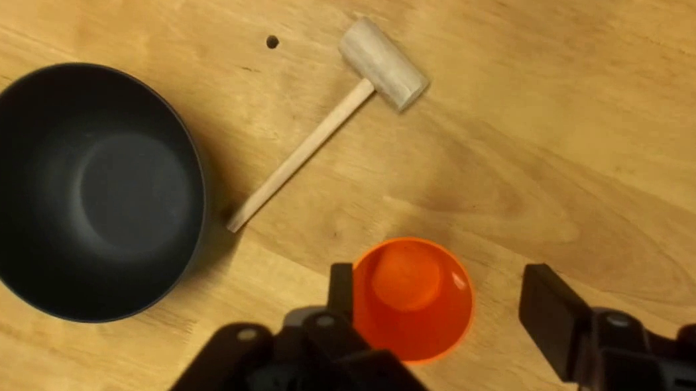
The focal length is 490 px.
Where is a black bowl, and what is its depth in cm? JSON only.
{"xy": [87, 191], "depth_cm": 38.5}
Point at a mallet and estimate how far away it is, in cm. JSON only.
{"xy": [309, 148], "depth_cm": 35.6}
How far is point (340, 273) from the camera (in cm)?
15.3
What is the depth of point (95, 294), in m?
0.362
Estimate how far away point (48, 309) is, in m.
0.336
